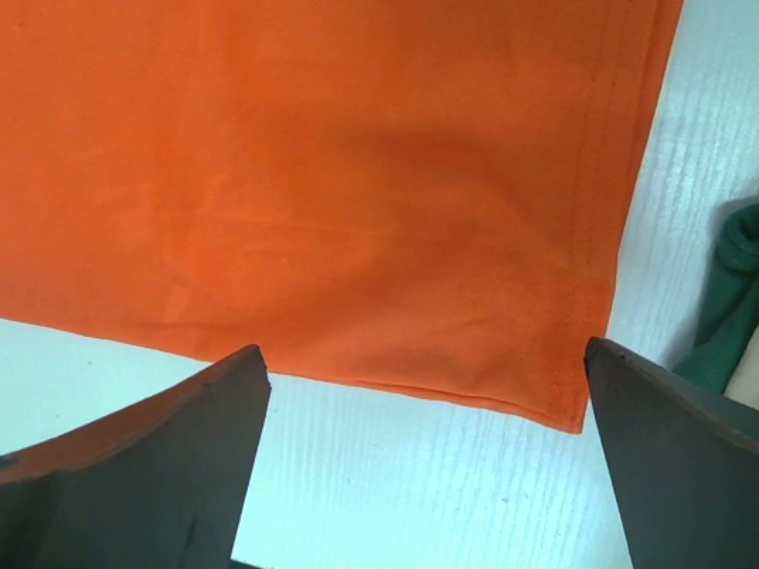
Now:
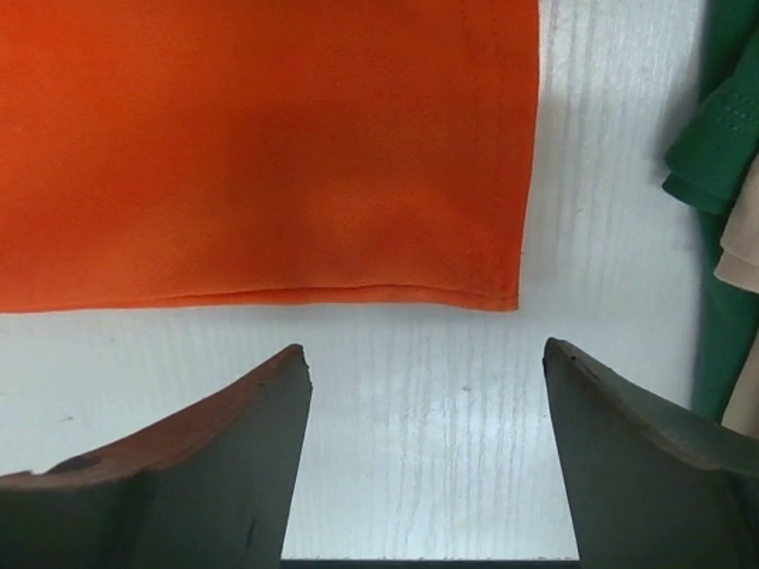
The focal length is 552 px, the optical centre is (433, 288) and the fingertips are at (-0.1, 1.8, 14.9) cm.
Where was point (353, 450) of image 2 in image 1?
[415, 524]
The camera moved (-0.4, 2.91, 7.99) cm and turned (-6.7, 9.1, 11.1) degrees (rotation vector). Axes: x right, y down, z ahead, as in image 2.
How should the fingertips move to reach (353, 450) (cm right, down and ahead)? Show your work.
In image 1: (415, 524)
Lens distortion: small
With the camera's turn undone = (415, 524) rotated by (6.7, -9.1, -11.1) degrees = (368, 461)
Parallax in x = 368 - 353 = 15 px
Pixels from centre = 368 - 433 = -65 px
Depth = (focal length * move right - pixels from centre * move ahead) / parallax = (552 * (-0.4) - (-65) * 7.99) / 15 = (-220.8 - (-519.35)) / 15 = 298.55 / 15 = 19.9 cm
Right of the camera = (x - centre x) * depth / focal length = (353 - 433) * 19.9 / 552 = -2.9 cm
Down from the camera = (y - centre y) * depth / focal length = (450 - 288) * 19.9 / 552 = 5.8 cm
From the fingertips = (right, down, depth) - fingertips = (-2.9, 5.8, 19.9) - (-0.1, 1.8, 14.9) = (-2.8, 4.0, 5.0) cm
Between the fingers? no
